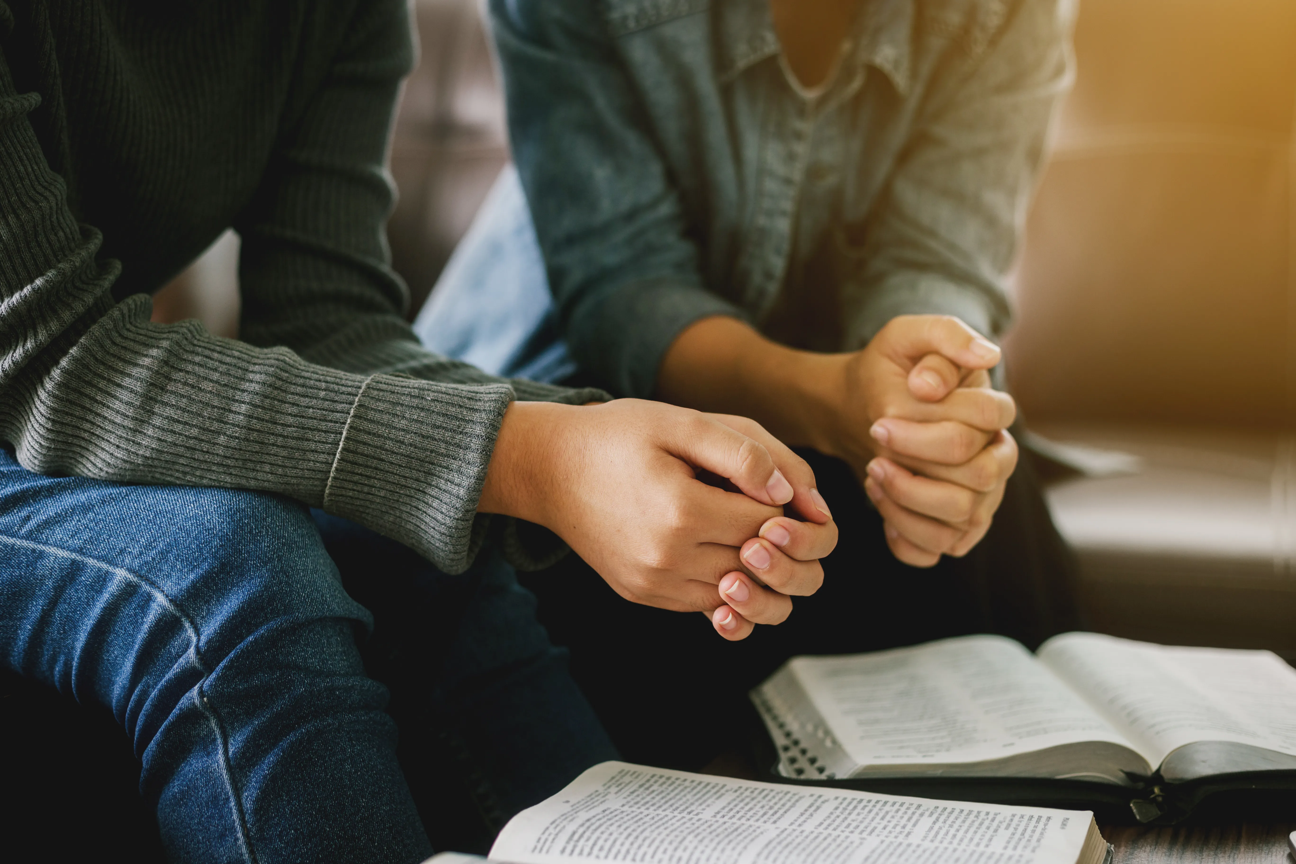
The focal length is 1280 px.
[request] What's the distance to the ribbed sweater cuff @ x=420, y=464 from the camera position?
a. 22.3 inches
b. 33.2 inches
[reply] a
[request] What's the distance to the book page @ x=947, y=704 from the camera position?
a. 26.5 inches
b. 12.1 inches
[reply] a
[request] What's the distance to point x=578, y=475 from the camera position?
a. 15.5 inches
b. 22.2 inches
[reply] b
